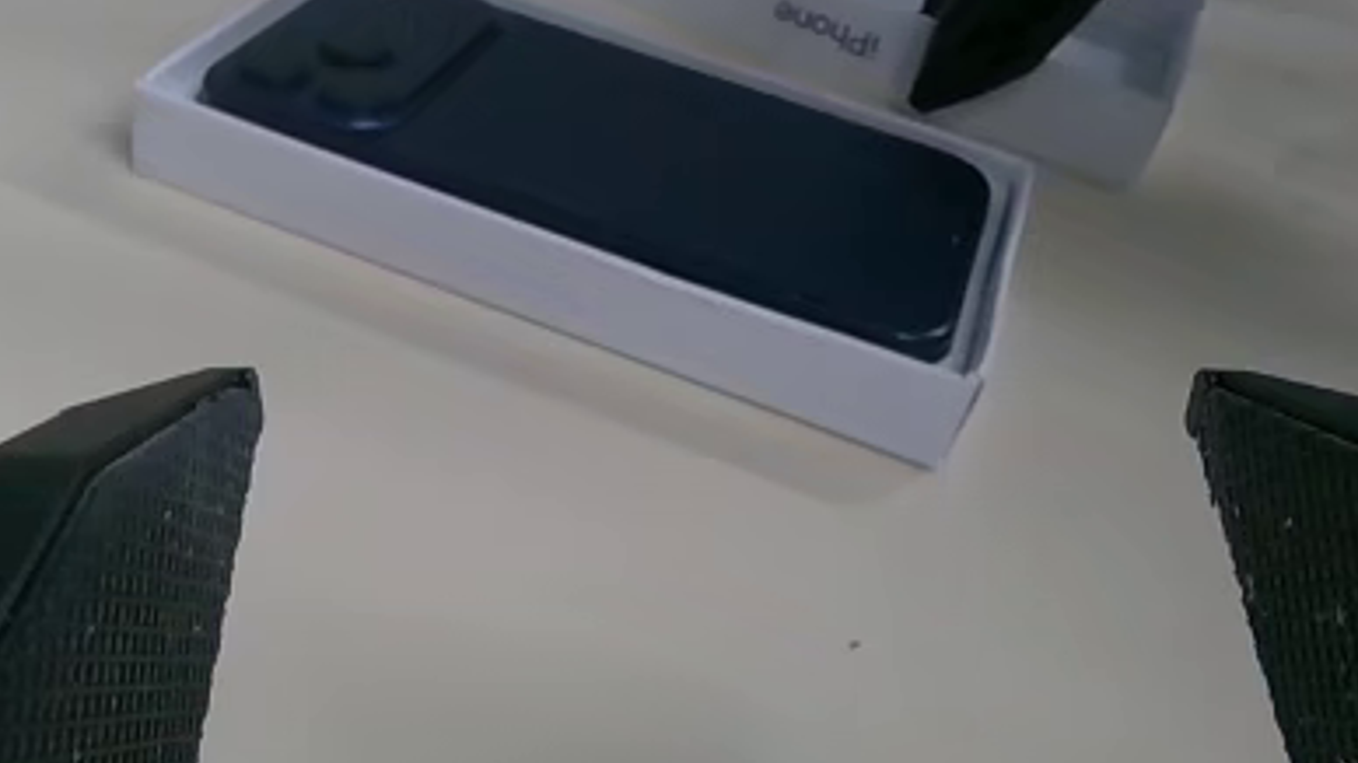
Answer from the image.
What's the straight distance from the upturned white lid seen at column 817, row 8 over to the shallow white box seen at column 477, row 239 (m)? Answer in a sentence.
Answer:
The Euclidean distance from the upturned white lid seen at column 817, row 8 to the shallow white box seen at column 477, row 239 measures 0.155 m.
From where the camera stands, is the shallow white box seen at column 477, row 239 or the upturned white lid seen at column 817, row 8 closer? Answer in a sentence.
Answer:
Of the two, the shallow white box seen at column 477, row 239 and the upturned white lid seen at column 817, row 8, the one nearest the camera is the shallow white box.
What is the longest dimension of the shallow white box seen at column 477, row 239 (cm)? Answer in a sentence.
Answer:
At full length, the shallow white box seen at column 477, row 239 measures close to 17.0 cm.
